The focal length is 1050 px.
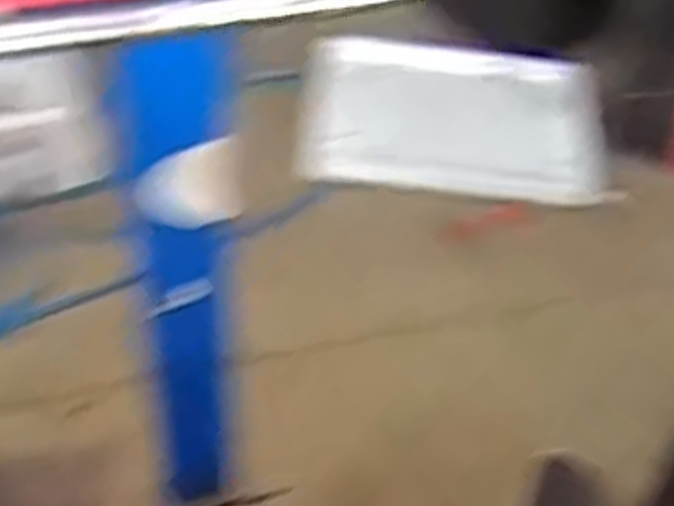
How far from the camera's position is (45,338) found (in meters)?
1.019

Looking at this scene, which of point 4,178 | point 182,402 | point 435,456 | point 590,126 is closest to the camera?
point 182,402

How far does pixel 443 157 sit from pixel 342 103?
0.148m

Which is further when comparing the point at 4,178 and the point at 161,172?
the point at 4,178

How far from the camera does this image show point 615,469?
39.25 inches

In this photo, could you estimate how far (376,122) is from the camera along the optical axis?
1365 millimetres

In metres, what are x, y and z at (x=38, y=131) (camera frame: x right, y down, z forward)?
(-0.291, -0.119, 1.046)

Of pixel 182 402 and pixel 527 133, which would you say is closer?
pixel 182 402

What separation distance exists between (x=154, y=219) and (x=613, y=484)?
1.885 feet

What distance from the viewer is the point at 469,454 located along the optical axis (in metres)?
1.008

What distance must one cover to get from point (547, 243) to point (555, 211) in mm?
41

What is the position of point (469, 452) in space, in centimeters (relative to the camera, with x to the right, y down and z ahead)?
(12.8, 19.3, 101.0)

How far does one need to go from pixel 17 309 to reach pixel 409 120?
53.5 centimetres

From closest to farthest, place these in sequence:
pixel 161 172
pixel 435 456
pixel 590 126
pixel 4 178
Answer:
1. pixel 161 172
2. pixel 435 456
3. pixel 4 178
4. pixel 590 126

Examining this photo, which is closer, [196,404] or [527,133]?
[196,404]

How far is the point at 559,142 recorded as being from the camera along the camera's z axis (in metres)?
1.269

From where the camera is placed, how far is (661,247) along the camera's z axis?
1.286 metres

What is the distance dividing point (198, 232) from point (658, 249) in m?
0.797

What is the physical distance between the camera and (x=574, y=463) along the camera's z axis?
3.297 ft

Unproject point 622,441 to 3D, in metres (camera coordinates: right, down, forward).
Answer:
(0.275, 0.182, 1.000)

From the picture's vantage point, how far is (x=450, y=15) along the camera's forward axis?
4.484 feet

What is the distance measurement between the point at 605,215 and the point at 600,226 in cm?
1.6

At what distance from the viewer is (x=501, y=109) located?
51.14 inches
